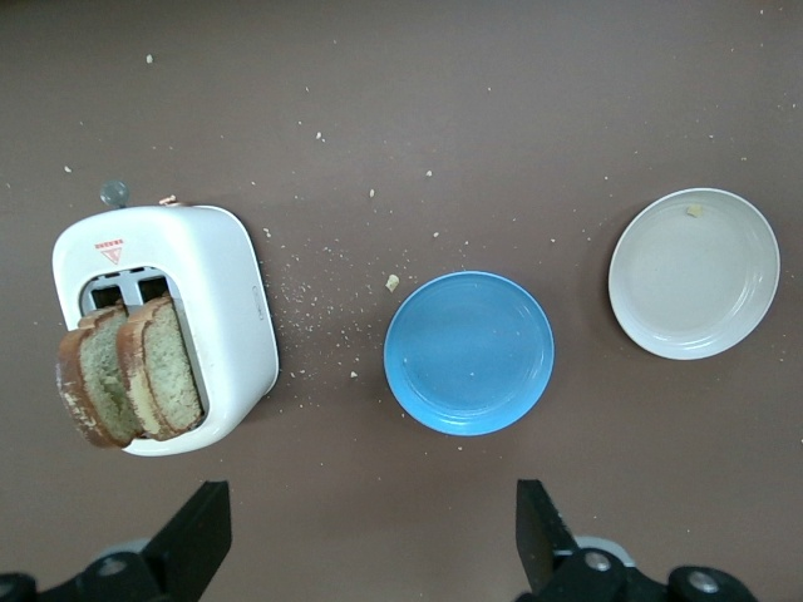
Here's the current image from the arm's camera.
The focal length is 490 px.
If the photo were a map with north at the top, would the slice at [88, 369] be south of the toaster at [134, 253]?
yes

Suppose I mirror this picture across its vertical axis. Would the slice at [88, 369] then appear on the right or left?
right

If the camera pans right, will the slice at [88, 369] drift toward the middle of the frame?
no

Is the right half of the image free of the toaster at [134, 253]?
yes

If the left and right halves of the photo were swapped, would the toaster at [134, 253] end up in the left half?
no

